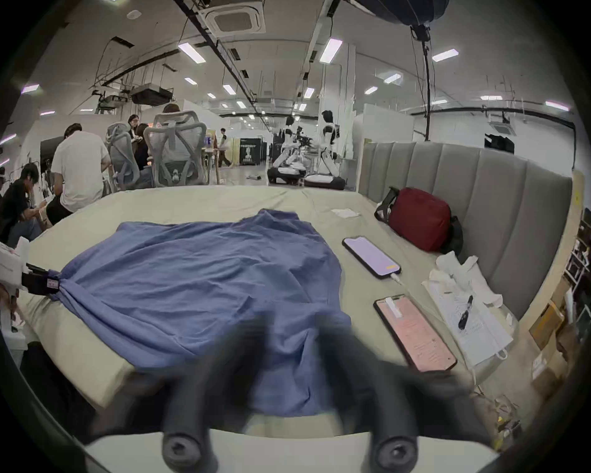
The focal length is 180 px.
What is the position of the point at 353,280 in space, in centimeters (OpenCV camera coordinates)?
(11.2, 8.6, 32.5)

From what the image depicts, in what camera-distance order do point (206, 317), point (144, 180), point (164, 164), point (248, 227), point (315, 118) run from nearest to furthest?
point (206, 317) < point (248, 227) < point (164, 164) < point (144, 180) < point (315, 118)

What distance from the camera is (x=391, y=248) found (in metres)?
0.449

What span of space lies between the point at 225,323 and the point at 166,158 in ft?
5.050

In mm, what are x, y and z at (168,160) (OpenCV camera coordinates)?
(-1054, -631, 1148)

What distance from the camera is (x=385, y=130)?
8.051ft

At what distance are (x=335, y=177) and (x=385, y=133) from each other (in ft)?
3.975

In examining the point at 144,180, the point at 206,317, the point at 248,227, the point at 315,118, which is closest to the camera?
the point at 206,317

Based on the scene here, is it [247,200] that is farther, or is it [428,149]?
[247,200]

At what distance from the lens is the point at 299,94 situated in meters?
5.560

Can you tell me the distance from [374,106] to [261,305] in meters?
3.382

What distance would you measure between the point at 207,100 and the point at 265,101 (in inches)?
96.77

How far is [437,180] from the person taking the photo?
1.515ft

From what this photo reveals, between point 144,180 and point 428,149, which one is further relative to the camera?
point 144,180

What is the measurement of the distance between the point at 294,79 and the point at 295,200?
749.2 cm

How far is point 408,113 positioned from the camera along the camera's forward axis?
5246mm

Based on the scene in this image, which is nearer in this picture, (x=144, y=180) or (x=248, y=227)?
(x=248, y=227)

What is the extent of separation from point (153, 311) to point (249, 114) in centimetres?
785.9

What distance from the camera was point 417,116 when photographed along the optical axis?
5.174 metres

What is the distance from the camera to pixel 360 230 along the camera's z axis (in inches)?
21.27

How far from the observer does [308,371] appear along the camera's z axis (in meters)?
0.149

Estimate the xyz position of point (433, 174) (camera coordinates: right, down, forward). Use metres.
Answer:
(0.485, -0.217, 0.480)

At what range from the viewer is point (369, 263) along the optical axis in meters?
0.366
